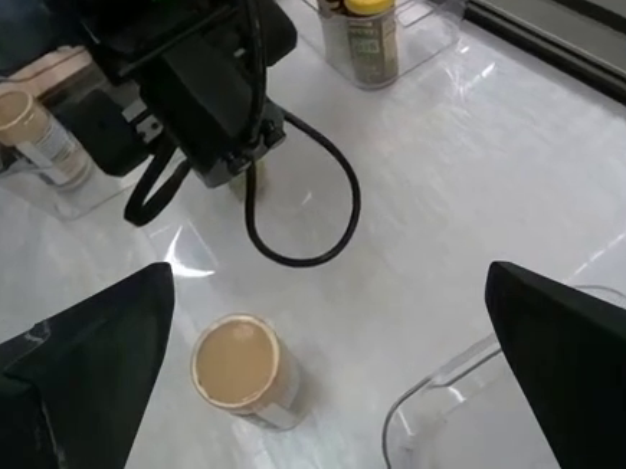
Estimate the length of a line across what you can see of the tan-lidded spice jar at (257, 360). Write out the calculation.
Real span: about 5.4 cm
Edges: (234, 413), (271, 328)
Apparent span = sqrt((271 - 234)^2 + (413 - 328)^2) = 93 px
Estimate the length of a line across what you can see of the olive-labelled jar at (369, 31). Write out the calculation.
Real span: about 4.8 cm
Edges: (347, 32), (394, 30)
Apparent span = sqrt((394 - 347)^2 + (32 - 30)^2) = 47 px
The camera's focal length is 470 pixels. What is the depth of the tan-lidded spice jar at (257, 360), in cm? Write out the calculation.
Depth = focal length * real span / apparent span = 470 * 5.4 / 93 = 27.3 cm
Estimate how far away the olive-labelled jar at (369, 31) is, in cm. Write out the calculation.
Depth = focal length * real span / apparent span = 470 * 4.8 / 47 = 48.0 cm
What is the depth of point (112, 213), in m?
0.53
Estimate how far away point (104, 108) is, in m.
0.34
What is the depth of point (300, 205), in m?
0.48
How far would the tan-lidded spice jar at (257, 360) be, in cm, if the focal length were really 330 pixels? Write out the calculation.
Depth = focal length * real span / apparent span = 330 * 5.4 / 93 = 19.2 cm
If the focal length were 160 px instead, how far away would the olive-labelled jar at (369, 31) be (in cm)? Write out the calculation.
Depth = focal length * real span / apparent span = 160 * 4.8 / 47 = 16.3 cm
